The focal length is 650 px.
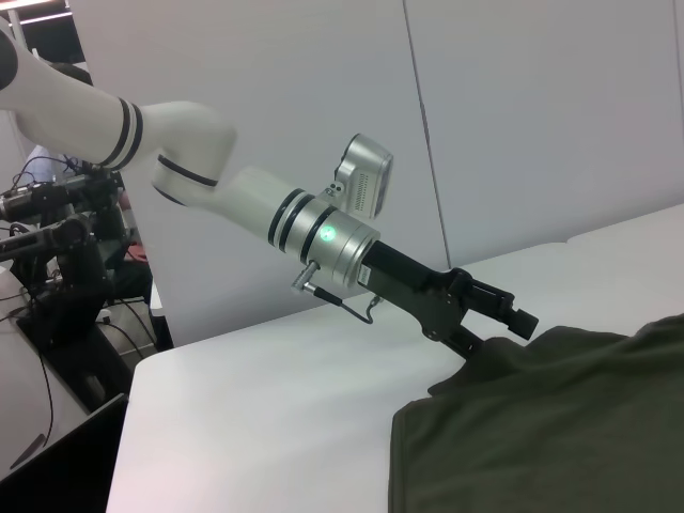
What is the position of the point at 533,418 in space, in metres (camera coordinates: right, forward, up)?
(0.138, 0.485, -0.119)

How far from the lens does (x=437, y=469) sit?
0.455 m

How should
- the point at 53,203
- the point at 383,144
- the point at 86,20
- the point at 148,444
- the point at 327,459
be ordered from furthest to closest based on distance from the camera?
the point at 53,203 > the point at 383,144 > the point at 86,20 > the point at 148,444 > the point at 327,459

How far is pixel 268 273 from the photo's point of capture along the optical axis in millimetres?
870

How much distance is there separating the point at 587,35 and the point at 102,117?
2.156 feet

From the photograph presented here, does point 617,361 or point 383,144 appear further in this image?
point 383,144

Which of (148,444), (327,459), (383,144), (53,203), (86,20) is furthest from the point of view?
(53,203)

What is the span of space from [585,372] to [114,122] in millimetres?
424

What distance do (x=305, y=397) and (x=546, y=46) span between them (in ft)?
1.870

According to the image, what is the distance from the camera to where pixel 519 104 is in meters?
0.880

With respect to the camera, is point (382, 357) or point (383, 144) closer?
point (382, 357)

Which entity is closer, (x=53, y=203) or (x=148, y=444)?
(x=148, y=444)

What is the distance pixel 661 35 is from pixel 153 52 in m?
0.675

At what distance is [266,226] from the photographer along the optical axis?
1.827 feet

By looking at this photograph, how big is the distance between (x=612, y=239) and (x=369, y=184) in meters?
0.452

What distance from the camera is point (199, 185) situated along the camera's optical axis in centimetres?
56.8

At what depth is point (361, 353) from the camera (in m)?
0.689

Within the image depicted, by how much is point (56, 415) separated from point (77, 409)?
0.227ft

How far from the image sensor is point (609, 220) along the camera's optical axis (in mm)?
962

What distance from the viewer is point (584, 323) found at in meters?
0.643

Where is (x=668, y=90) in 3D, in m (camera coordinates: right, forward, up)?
(0.453, 0.926, 0.238)

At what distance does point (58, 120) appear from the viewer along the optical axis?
486 millimetres

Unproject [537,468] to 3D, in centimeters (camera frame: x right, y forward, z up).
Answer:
(12.4, 43.0, -13.9)
